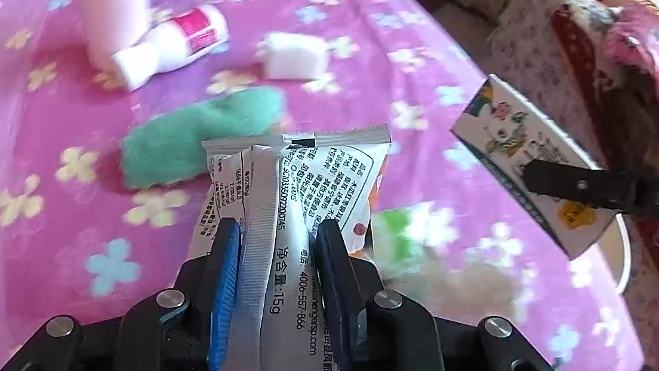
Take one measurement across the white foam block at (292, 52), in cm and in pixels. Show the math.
True size ≈ 4.7 cm
Endpoints: (292, 80), (293, 33)
Size in pixels = sqrt((293 - 292)^2 + (80 - 33)^2) = 47 px
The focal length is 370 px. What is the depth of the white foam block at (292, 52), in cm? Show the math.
Distance from the camera = focal length * true size / size in pixels = 370 * 4.7 / 47 = 37.0 cm
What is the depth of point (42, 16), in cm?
39.7
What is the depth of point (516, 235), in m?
0.284
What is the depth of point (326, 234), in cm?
10.8
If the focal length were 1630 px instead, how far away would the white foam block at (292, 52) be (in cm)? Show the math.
Distance from the camera = focal length * true size / size in pixels = 1630 * 4.7 / 47 = 163.0 cm
